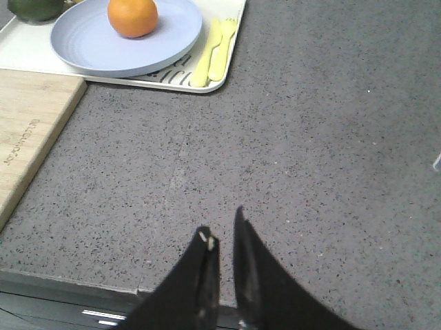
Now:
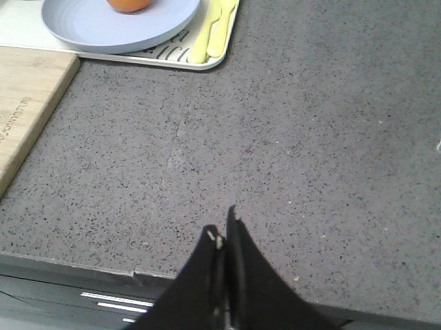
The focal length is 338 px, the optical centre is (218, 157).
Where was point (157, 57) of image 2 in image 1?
[160, 81]
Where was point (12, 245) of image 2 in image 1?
[20, 263]
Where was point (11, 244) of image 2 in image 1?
[18, 262]
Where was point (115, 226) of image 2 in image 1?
[119, 245]
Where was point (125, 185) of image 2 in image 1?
[129, 205]
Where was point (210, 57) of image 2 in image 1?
[211, 81]
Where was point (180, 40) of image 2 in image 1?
[183, 65]
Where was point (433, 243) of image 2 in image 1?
[426, 262]
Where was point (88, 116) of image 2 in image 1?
[94, 137]
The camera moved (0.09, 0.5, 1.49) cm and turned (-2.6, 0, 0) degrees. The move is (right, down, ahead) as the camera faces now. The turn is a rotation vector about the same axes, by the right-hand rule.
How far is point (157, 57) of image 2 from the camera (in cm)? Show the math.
Match in image 1: (160, 81)
Lens distortion: small
With the camera's turn undone = (160, 81) rotated by (2.6, 0, 0) degrees = (159, 65)
Shift in y = 65 - 57 = 8 px, too small to triangulate
Estimated depth ≈ 45.3 cm
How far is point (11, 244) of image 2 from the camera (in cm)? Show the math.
Match in image 1: (18, 262)
Lens distortion: small
With the camera's turn undone = (18, 262) rotated by (2.6, 0, 0) degrees = (21, 245)
Shift in x = 21 - 11 = 10 px
Pixels from centre = 21 - 218 = -197 px
Depth = (focal length × move right - pixels from centre × move ahead) / shift = (338 × 0.09 - (-197) × 1.49) / 10 = (30.42 - (-293.53)) / 10 = 323.95 / 10 = 32.4 cm
